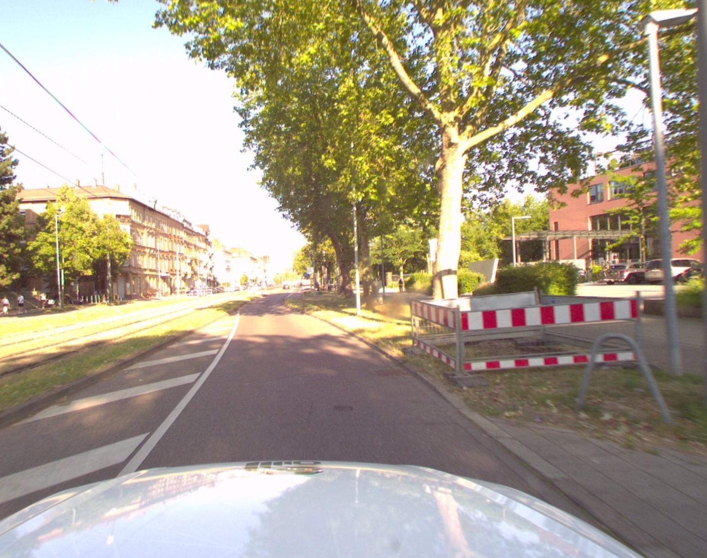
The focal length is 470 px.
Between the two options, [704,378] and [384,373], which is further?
[384,373]

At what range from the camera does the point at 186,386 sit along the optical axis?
7113mm

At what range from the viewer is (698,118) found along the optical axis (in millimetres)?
5134

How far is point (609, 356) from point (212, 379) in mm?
5965

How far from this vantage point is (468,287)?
34548 mm

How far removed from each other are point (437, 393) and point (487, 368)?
3.31ft

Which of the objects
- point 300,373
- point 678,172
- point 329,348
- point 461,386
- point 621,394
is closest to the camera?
point 621,394

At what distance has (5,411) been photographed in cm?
496

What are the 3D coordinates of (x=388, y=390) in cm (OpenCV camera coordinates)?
(45, 160, 693)

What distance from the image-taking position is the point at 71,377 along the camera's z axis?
7204 mm

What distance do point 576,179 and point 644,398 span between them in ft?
43.9

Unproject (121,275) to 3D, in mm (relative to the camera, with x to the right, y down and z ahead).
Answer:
(-35958, -622, 67394)

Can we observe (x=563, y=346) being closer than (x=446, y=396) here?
No

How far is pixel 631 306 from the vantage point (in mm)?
7320

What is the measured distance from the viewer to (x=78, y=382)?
670 cm

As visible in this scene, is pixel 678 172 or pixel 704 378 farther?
pixel 678 172

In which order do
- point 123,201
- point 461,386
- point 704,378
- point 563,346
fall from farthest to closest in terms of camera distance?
point 123,201, point 563,346, point 461,386, point 704,378

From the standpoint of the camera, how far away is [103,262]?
199ft

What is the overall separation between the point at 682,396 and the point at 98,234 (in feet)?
222

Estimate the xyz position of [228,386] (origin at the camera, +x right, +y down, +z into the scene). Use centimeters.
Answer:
(-200, 168, 712)

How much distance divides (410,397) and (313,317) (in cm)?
1783

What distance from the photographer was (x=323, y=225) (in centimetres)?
3475

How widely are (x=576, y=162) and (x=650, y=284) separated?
78.9ft
